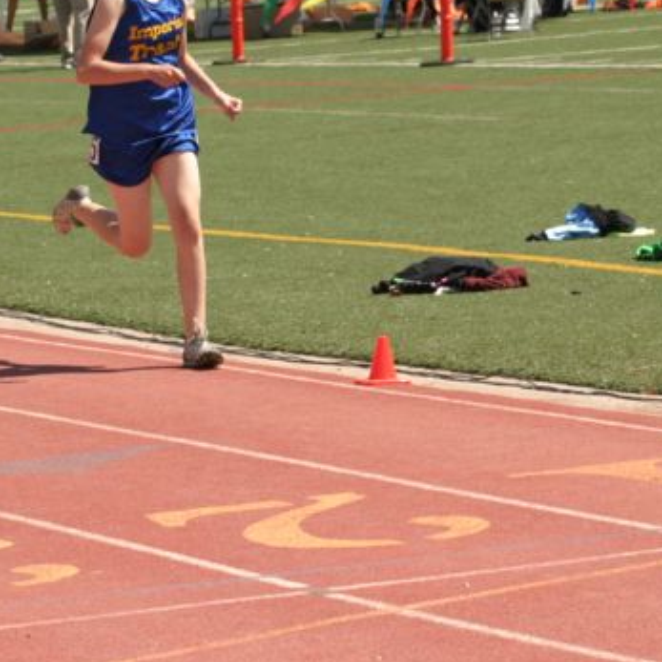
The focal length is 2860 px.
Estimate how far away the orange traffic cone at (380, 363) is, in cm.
1230.5
